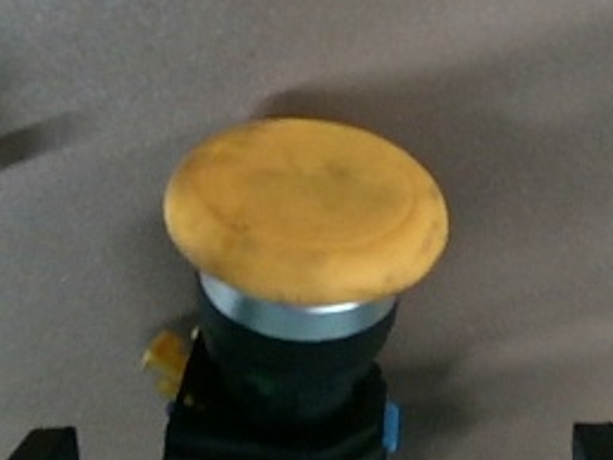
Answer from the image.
From the lens, point 149,137 is about 14.8cm away.
The picture puts point 435,270 at a depth of 15.5cm.
The camera is separated from point 368,8 by 13.1cm.
The range from the camera to point 483,213 is 14.7cm.
From where the picture was taken, point 256,98 is about 14.2cm away.
The camera is separated from point 361,196 by 12.7cm.
